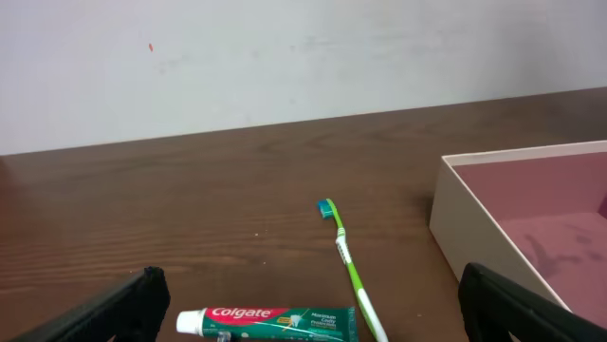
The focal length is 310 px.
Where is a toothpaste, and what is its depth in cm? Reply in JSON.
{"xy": [302, 323], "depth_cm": 24.3}
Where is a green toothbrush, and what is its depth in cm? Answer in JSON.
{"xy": [327, 208], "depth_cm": 37.5}
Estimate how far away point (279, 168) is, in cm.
47.8
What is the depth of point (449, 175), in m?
0.28
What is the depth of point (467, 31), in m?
0.56
